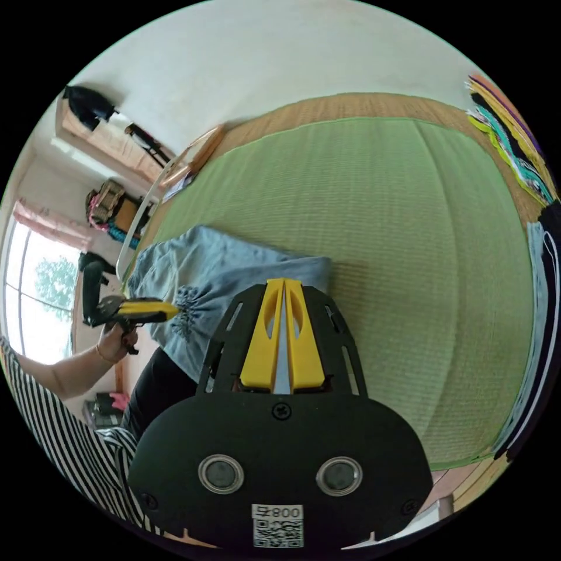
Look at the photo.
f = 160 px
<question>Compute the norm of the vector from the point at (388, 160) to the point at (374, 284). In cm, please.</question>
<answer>30.2cm</answer>
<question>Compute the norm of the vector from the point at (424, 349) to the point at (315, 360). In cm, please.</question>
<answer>22.1cm</answer>
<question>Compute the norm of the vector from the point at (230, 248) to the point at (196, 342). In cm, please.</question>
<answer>22.6cm</answer>
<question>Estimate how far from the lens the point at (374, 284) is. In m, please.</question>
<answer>0.231m</answer>
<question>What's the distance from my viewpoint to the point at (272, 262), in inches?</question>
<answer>12.2in</answer>
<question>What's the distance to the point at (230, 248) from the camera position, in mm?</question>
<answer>367mm</answer>
